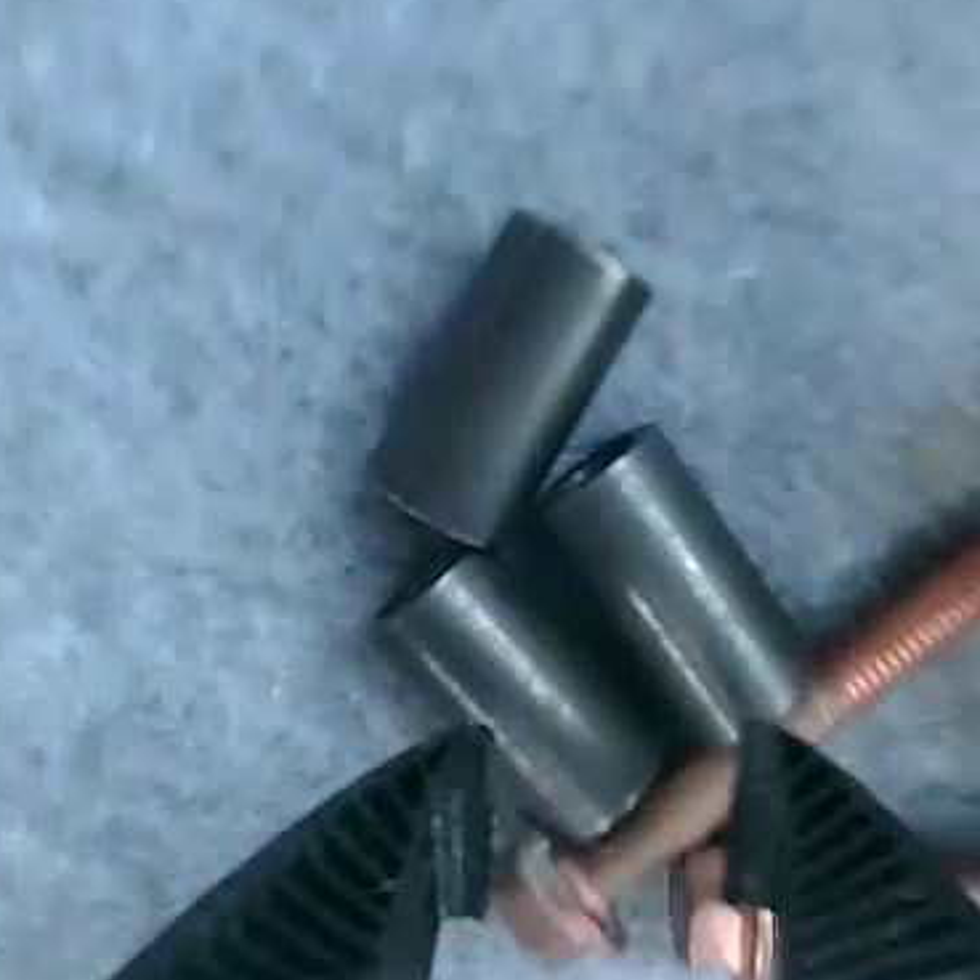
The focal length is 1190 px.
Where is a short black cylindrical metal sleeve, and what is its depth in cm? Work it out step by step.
Position in the image: (500, 386)
Opposite edges: (422, 519), (585, 245)
Apparent size = √((585 - 422)² + (519 - 245)²) = 319 px
Physical size ≈ 3.3 cm
Distance from the camera = focal length × physical size / apparent size = 1190 × 3.3 / 319 = 12.3 cm
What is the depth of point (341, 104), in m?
0.132
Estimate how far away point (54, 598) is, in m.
0.141
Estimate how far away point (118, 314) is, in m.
0.135
